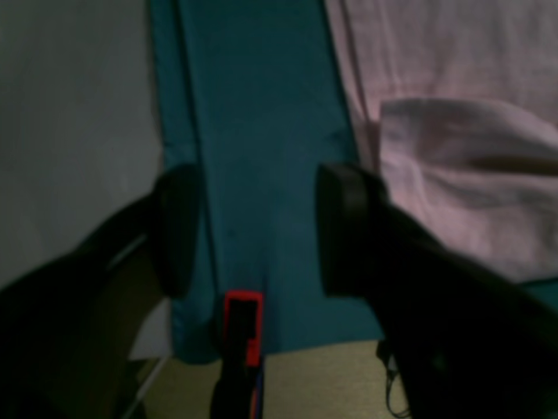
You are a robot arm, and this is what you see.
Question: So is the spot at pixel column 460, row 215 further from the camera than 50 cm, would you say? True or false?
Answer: False.

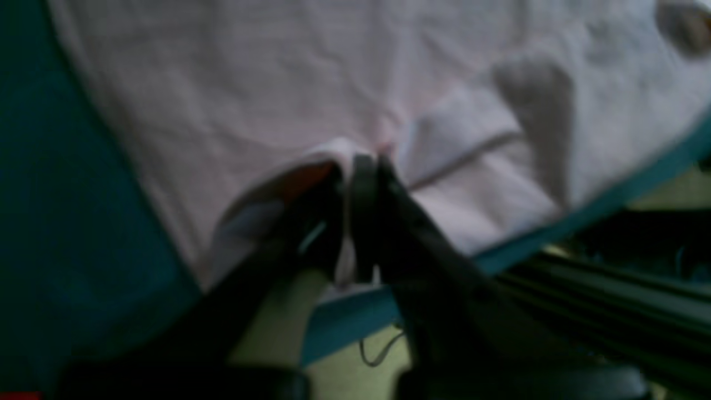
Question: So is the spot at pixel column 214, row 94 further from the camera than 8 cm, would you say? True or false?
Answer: True.

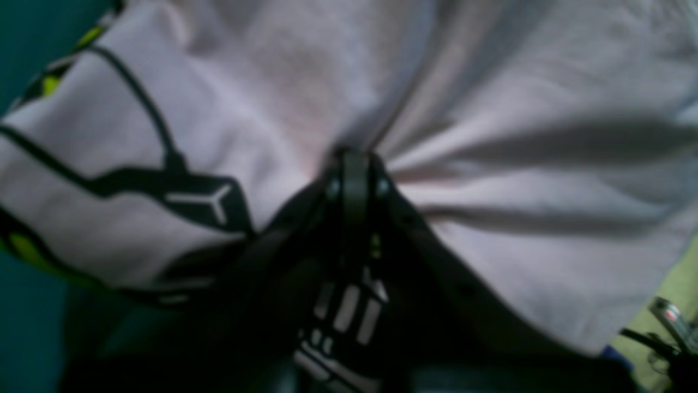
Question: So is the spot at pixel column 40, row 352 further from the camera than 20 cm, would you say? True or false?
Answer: False.

